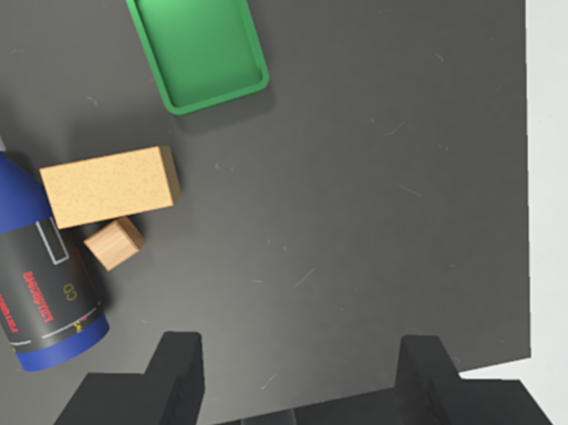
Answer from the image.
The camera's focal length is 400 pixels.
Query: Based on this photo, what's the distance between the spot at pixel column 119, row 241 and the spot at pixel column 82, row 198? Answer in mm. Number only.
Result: 45
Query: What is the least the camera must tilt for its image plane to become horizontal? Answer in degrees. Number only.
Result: 12
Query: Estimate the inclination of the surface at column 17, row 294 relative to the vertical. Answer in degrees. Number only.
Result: 88
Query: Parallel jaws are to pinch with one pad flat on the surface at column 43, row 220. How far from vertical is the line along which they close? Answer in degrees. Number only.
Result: 63
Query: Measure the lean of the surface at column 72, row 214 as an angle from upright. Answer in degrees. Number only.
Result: 90
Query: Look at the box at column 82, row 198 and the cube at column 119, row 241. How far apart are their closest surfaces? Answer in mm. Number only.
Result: 5
